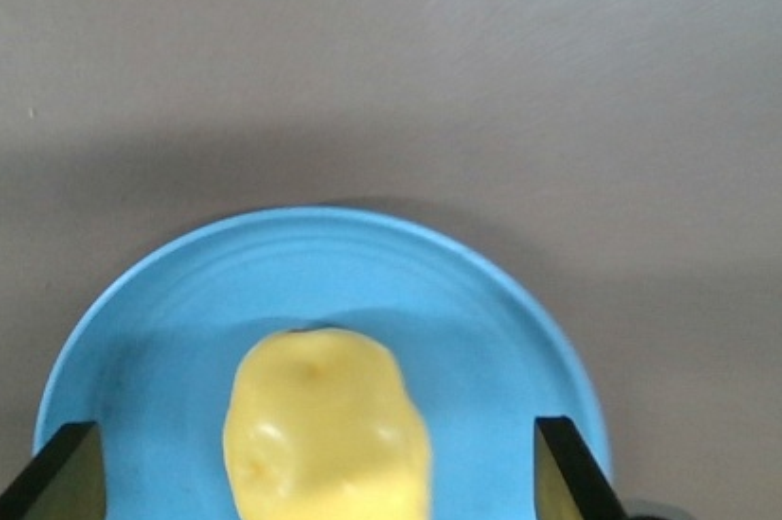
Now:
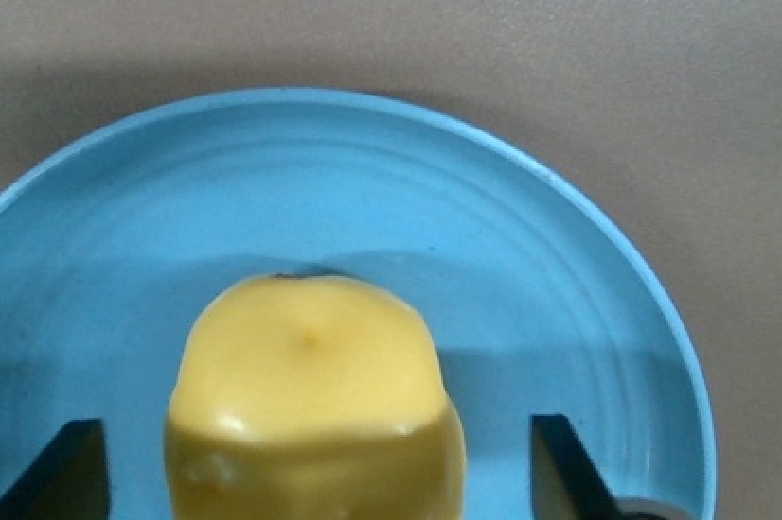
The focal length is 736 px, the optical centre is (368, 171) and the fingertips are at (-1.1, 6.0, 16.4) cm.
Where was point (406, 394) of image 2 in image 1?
[383, 407]
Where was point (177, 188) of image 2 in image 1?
[222, 274]
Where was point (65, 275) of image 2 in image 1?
[149, 337]
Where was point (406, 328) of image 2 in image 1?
[381, 363]
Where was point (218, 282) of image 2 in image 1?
[254, 336]
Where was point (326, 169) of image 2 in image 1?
[322, 256]
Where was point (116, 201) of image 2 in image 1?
[181, 285]
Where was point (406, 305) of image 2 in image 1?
[380, 346]
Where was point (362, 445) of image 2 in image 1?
[354, 438]
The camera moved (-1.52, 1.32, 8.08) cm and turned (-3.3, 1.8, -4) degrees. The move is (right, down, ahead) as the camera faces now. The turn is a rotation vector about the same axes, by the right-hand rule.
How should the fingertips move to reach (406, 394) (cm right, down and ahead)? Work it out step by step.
In image 1: (383, 407)
Lens distortion: small
With the camera's turn undone = (383, 407) rotated by (3.3, -1.8, 4) degrees = (345, 361)
Parallax in x = 345 − 406 = -61 px
Pixels from centre = 345 − 368 = -23 px
Depth = (focal length × move right − pixels from centre × move ahead) / parallax = (736 × (-1.52) − (-23) × 8.08) / (-61) = (-1118.72 − (-185.84)) / (-61) = -932.88 / (-61) = 15.3 cm
Right of the camera = (x − centre x) × depth / focal length = (406 − 368) × 15.3 / 736 = 0.8 cm
Down from the camera = (y − centre y) × depth / focal length = (394 − 171) × 15.3 / 736 = 4.6 cm
Offset = (right, down, depth) − fingertips = (0.8, 4.6, 15.3) − (-1.1, 6.0, 16.4) = (1.9, -1.4, -1.1) cm
Would the fingertips close on that exact spot? maybe
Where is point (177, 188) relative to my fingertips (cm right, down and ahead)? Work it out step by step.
In image 1: (222, 274)
Lens distortion: small
With the camera's turn undone = (222, 274) rotated by (3.3, -1.8, 4) degrees = (193, 220)
Parallax in y = 220 − 188 = 32 px
Pixels from centre = 220 − 171 = 49 px
Depth = (focal length × move down − pixels from centre × move ahead) / parallax = (736 × 1.32 − 49 × 8.08) / 32 = (971.52 − 395.92) / 32 = 575.6 / 32 = 18.0 cm
Right of the camera = (x − centre x) × depth / focal length = (177 − 368) × 18.0 / 736 = -4.7 cm
Down from the camera = (y − centre y) × depth / focal length = (188 − 171) × 18.0 / 736 = 0.4 cm
Offset = (right, down, depth) − fingertips = (-4.7, 0.4, 18.0) − (-1.1, 6.0, 16.4) = (-3.6, -5.6, 1.6) cm
Would the fingertips close on that exact spot? no
